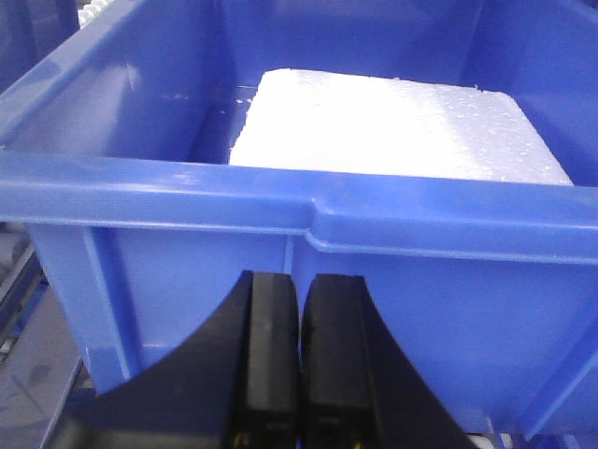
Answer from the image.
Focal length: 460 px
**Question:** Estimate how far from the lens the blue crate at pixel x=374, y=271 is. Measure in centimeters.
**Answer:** 16.9 centimeters

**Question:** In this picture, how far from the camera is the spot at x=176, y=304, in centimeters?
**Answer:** 19.9 centimeters

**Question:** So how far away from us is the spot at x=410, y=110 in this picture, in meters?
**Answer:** 0.415 meters

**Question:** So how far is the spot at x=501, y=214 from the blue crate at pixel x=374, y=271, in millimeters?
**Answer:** 49 millimeters

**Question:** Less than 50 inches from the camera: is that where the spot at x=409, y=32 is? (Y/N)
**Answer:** Y

